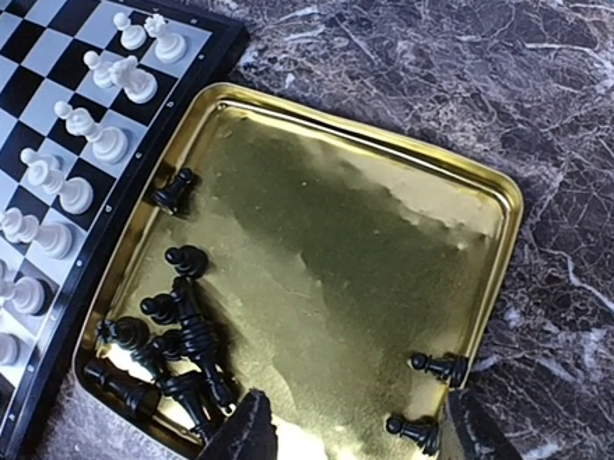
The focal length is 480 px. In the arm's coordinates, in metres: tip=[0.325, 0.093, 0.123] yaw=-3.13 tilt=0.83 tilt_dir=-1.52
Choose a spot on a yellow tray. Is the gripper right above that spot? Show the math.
Yellow tray: pixel (358, 242)
Going straight down, the gripper lands at: (370, 383)
Offset right in the picture ≈ -0.005 m
Offset up in the picture ≈ 0.065 m
Picture right, in the arm's axes = (cos(yaw), sin(yaw)) = (cos(-3.13), sin(-3.13)) = (-1.000, -0.012)
Picture up, in the arm's axes = (-sin(yaw), cos(yaw)) = (0.012, -1.000)
Move = offset right × picture right + offset up × picture up = -0.005 × (-1.000, -0.012) + 0.065 × (0.012, -1.000) = (0.006, -0.065) m
Goal = tip + move = (0.325, 0.093) + (0.006, -0.065) = (0.331, 0.028) m
Distance to move = √(0.006² + (-0.065)²) = 0.065 m
Lined up (within 0.02 m)? 0.065 ≥ 0.02, so no
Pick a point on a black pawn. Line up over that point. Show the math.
Black pawn: pixel (188, 259)
Going straight down, the gripper lands at: (370, 383)
Offset right in the picture ≈ -0.086 m
Offset up in the picture ≈ 0.055 m
Picture right, in the arm's axes = (cos(yaw), sin(yaw)) = (cos(-3.13), sin(-3.13)) = (-1.000, -0.012)
Picture up, in the arm's axes = (-sin(yaw), cos(yaw)) = (0.012, -1.000)
Move = offset right × picture right + offset up × picture up = -0.086 × (-1.000, -0.012) + 0.055 × (0.012, -1.000) = (0.087, -0.054) m
Goal = tip + move = (0.325, 0.093) + (0.087, -0.054) = (0.412, 0.039) m
Distance to move = √(0.087² + (-0.054)²) = 0.102 m
Lined up already (within 0.02 m)? 0.102 ≥ 0.02, so no
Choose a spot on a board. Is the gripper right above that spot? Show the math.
Board: pixel (3, 60)
Going straight down, the gripper lands at: (370, 383)
Offset right in the picture ≈ -0.250 m
Offset up in the picture ≈ 0.182 m
Picture right, in the arm's axes = (cos(yaw), sin(yaw)) = (cos(-3.13), sin(-3.13)) = (-1.000, -0.012)
Picture up, in the arm's axes = (-sin(yaw), cos(yaw)) = (0.012, -1.000)
Move = offset right × picture right + offset up × picture up = -0.250 × (-1.000, -0.012) + 0.182 × (0.012, -1.000) = (0.252, -0.179) m
Goal = tip + move = (0.325, 0.093) + (0.252, -0.179) = (0.577, -0.086) m
Distance to move = √(0.252² + (-0.179)²) = 0.309 m
Lined up (within 0.02 m)? 0.309 ≥ 0.02, so no
